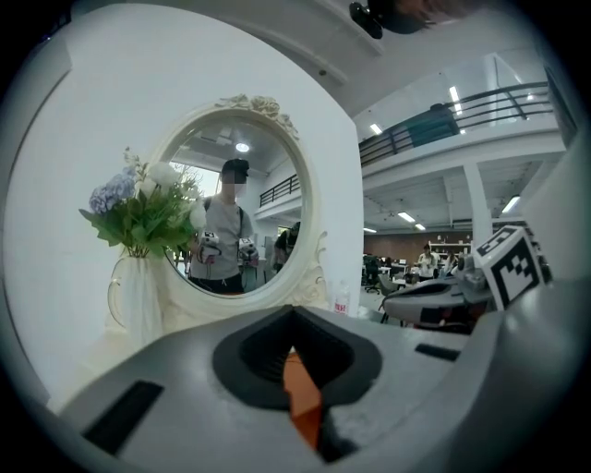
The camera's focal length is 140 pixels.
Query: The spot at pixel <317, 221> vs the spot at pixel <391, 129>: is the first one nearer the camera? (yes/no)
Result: yes
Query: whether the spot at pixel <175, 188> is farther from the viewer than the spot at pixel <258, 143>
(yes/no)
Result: no
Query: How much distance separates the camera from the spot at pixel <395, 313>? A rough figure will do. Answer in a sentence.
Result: By my estimate, the spot at pixel <395, 313> is 0.14 m from the camera.
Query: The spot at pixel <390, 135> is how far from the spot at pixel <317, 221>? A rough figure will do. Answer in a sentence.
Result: The straight-line distance between the spot at pixel <317, 221> and the spot at pixel <390, 135> is 3.44 m.
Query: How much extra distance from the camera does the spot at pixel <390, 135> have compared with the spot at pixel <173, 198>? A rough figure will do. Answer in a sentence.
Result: Behind the spot at pixel <173, 198>, at a greater camera distance, sits the spot at pixel <390, 135>, by 2.09 m.
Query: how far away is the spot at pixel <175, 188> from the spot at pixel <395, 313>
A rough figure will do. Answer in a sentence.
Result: The spot at pixel <395, 313> and the spot at pixel <175, 188> sit about 0.35 m from each other.
